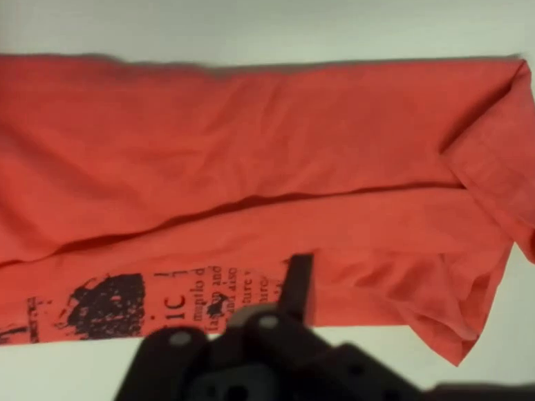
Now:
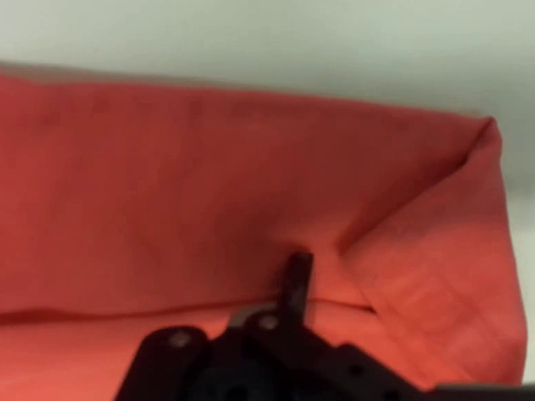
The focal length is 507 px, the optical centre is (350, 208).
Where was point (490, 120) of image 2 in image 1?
[523, 62]
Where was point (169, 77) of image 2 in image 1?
[344, 58]
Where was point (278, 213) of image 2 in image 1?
[404, 129]
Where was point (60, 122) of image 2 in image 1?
[294, 90]
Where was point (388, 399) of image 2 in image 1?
on the gripper
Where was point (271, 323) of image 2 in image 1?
on the gripper
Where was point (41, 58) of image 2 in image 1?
[282, 57]
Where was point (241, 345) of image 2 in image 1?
on the gripper
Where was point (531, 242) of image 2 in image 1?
out of view
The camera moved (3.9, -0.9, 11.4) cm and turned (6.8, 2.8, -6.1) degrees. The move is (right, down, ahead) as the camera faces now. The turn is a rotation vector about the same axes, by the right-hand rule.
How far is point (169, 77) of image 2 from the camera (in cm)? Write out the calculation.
In image 1: (344, 58)
Lens distortion: small
With the camera's turn undone = (344, 58) rotated by (-6.8, -2.8, 6.1) degrees = (332, 120)
Shift in x = 332 − 169 = 163 px
Pixels from centre = 332 − 350 = -18 px
Depth = (focal length × move right − pixels from centre × move ahead) / shift = (507 × 3.9 − (-18) × 11.4) / 163 = (1977.3 − (-205.2)) / 163 = 2182.5 / 163 = 13.4 cm
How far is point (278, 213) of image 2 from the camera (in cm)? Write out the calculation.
In image 1: (404, 129)
Lens distortion: small
With the camera's turn undone = (404, 129) rotated by (-6.8, -2.8, 6.1) degrees = (383, 195)
Shift in x = 383 − 278 = 105 px
Pixels from centre = 383 − 350 = 33 px
Depth = (focal length × move right − pixels from centre × move ahead) / shift = (507 × 3.9 − 33 × 11.4) / 105 = (1977.3 − 376.2) / 105 = 1601.1 / 105 = 15.2 cm
